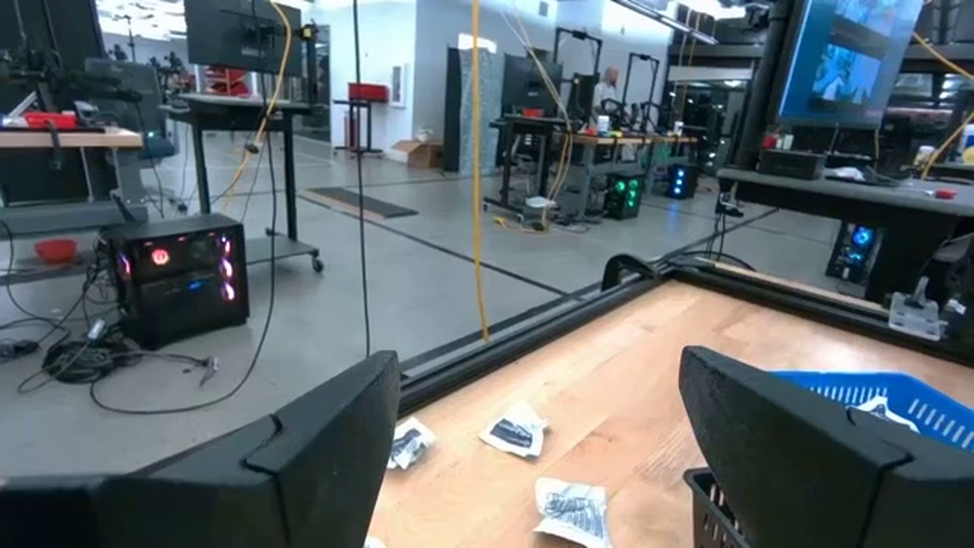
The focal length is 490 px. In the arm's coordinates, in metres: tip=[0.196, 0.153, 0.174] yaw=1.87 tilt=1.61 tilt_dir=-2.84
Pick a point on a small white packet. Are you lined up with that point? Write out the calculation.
Small white packet: pixel (569, 503)
Going straight down, the gripper lands: below the image
Error right in the image ≈ 0.055 m
Error up in the image ≈ 0.154 m
Image right, in the arm's axes = (cos(yaw), sin(yaw)) = (cos(1.87), sin(1.87)) = (-0.295, 0.956)
Image up, in the arm's axes = (-sin(yaw), cos(yaw)) = (-0.956, -0.295)
Move = error right * image right + error up * image up = 0.055 * (-0.295, 0.956) + 0.154 * (-0.956, -0.295) = (-0.163, 0.007) m
New position = tip + move = (0.196, 0.153) + (-0.163, 0.007) = (0.033, 0.160) m
Length of the move = sqrt((-0.163)^2 + 0.007^2) = 0.163 m
Lined up (within 0.02 m)? 0.163 >= 0.02, so no
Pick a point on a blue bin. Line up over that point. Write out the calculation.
Blue bin: pixel (941, 417)
Going straight down, the gripper lands: below the image
Error right in the image ≈ 0.348 m
Error up in the image ≈ 0.225 m
Image right, in the arm's axes = (cos(yaw), sin(yaw)) = (cos(1.87), sin(1.87)) = (-0.295, 0.956)
Image up, in the arm's axes = (-sin(yaw), cos(yaw)) = (-0.956, -0.295)
Move = error right * image right + error up * image up = 0.348 * (-0.295, 0.956) + 0.225 * (-0.956, -0.295) = (-0.318, 0.266) m
New position = tip + move = (0.196, 0.153) + (-0.318, 0.266) = (-0.122, 0.419) m
Length of the move = sqrt((-0.318)^2 + 0.266^2) = 0.415 m
Already lined up (within 0.02 m)? 0.415 >= 0.02, so no
